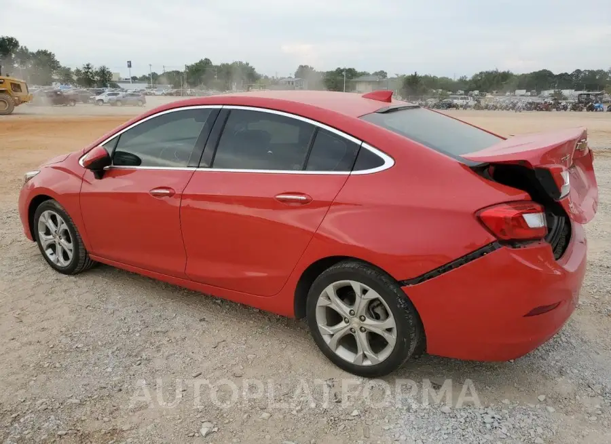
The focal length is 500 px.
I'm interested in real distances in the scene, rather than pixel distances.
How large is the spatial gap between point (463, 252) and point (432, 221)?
211 millimetres

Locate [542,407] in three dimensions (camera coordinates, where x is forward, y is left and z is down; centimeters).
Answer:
(265, -125, 98)

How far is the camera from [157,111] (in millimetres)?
3738

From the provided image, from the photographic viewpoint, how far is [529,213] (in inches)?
92.7

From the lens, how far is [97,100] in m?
44.9

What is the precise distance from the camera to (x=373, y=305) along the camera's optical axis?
109 inches

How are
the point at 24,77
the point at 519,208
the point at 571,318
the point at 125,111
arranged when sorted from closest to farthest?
1. the point at 519,208
2. the point at 571,318
3. the point at 125,111
4. the point at 24,77

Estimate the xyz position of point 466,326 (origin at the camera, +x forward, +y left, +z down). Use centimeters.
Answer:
(250, -80, 52)

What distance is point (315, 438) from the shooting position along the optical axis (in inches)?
96.8

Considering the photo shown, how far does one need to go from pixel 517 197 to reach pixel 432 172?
421mm

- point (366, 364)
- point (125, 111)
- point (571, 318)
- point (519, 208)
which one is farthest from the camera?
point (125, 111)

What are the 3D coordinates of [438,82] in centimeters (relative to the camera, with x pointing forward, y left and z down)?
(6981, -1854, -1949)

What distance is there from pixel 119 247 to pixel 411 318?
2398 mm

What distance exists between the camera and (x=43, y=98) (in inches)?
1524

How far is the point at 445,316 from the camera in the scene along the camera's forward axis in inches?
99.3

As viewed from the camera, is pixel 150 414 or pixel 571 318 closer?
pixel 150 414

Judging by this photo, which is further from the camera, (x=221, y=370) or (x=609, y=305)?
(x=609, y=305)

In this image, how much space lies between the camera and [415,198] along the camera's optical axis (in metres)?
2.54

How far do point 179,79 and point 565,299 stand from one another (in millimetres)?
78376

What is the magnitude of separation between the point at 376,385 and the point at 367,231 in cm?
91

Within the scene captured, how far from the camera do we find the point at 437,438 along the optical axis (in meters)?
2.44

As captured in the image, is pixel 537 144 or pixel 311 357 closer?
pixel 537 144

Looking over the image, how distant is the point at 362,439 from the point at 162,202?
2.01 metres
